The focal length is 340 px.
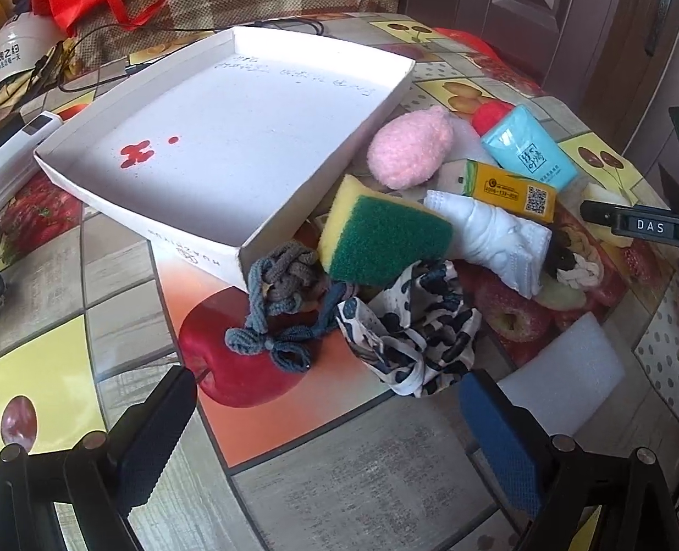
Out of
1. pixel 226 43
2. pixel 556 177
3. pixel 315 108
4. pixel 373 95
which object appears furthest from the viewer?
pixel 226 43

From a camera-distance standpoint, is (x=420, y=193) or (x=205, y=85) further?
(x=205, y=85)

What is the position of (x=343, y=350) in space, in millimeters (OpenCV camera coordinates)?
(2, 39, 172)

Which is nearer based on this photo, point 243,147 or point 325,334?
point 325,334

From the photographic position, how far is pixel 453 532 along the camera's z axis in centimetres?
12.2

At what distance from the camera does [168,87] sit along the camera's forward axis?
30.8 centimetres

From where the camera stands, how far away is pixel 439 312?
0.15 m

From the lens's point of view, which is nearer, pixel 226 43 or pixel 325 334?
pixel 325 334

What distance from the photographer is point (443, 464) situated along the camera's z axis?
14.2 cm

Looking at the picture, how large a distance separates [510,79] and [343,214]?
0.46m

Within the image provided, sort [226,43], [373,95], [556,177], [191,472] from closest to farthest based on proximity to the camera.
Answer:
[191,472] < [556,177] < [373,95] < [226,43]

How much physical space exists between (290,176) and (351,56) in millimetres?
204

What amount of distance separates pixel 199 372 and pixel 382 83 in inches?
13.46

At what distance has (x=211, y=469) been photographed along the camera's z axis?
13.2 cm

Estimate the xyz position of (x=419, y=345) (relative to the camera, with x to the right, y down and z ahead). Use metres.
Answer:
(0.035, 0.030, 0.141)

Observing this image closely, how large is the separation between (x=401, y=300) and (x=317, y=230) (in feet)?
0.30

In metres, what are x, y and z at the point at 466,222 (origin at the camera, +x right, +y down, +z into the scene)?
(0.072, -0.030, 0.182)

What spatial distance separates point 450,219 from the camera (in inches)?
7.23

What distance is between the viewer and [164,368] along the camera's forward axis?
0.515ft

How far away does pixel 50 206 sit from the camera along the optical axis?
21.5cm

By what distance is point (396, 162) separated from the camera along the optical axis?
210 millimetres

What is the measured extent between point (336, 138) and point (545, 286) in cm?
19.9

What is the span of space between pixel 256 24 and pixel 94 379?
59.7cm
